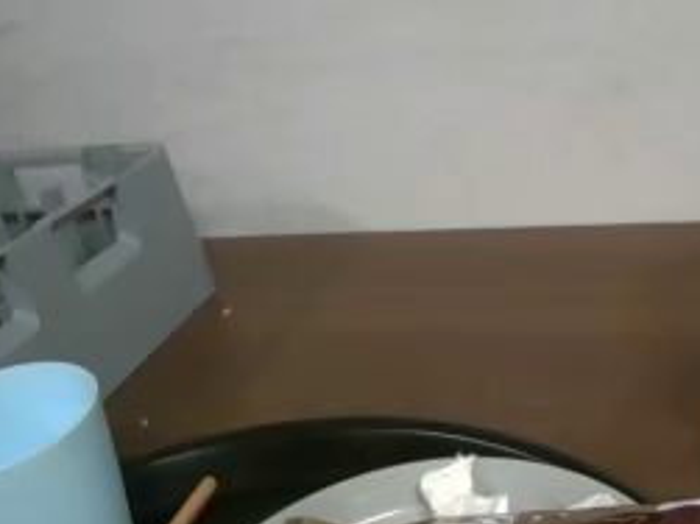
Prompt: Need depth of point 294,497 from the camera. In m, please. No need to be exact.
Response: 0.40

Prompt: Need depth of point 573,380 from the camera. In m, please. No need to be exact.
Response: 0.45

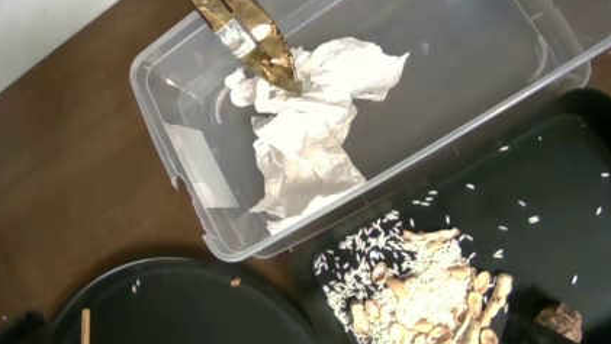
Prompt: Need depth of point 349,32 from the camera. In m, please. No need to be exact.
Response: 0.43

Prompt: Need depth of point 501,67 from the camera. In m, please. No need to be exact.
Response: 0.40

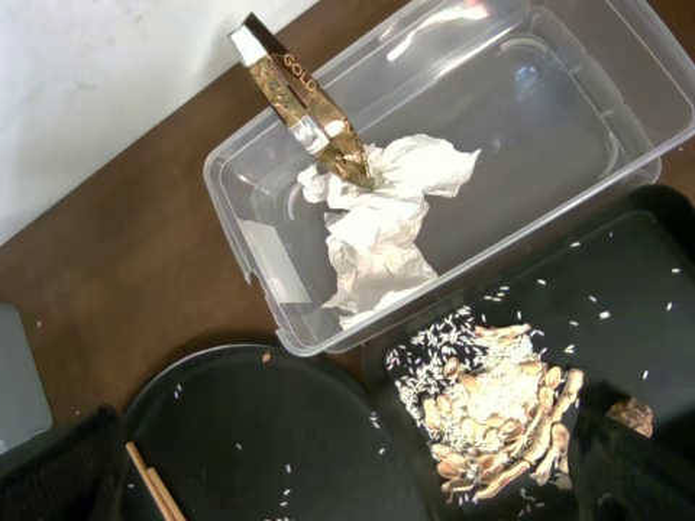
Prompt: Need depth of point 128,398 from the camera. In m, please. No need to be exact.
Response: 0.51

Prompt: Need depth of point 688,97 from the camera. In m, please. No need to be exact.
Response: 0.29

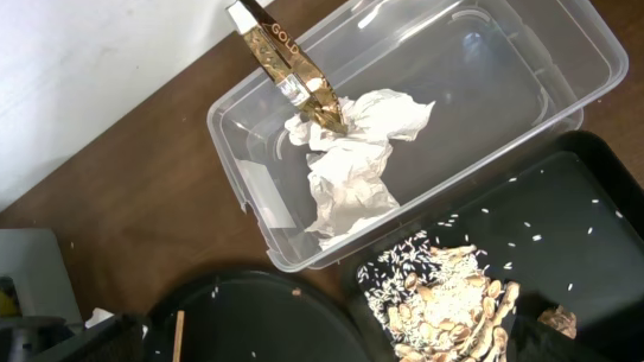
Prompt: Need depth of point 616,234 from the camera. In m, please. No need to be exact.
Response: 0.34

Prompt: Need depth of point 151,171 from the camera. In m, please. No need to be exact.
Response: 0.53

